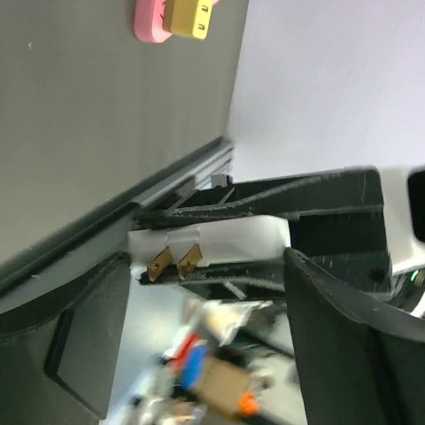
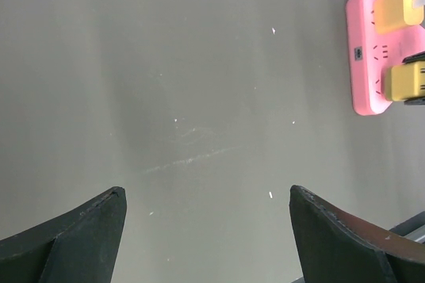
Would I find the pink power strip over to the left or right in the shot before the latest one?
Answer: left
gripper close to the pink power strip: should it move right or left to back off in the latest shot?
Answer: left
